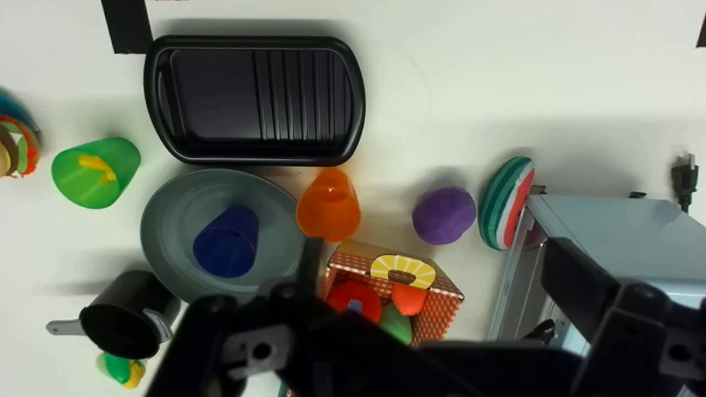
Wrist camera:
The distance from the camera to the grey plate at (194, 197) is 55.9 cm.
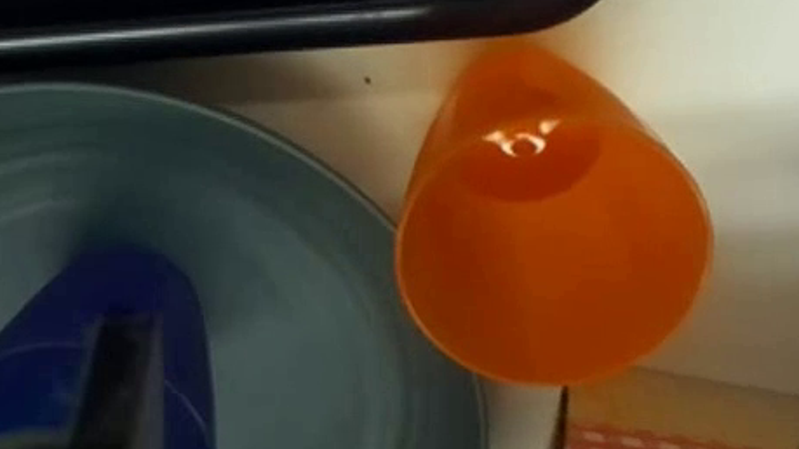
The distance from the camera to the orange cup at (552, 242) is 38.0 cm.
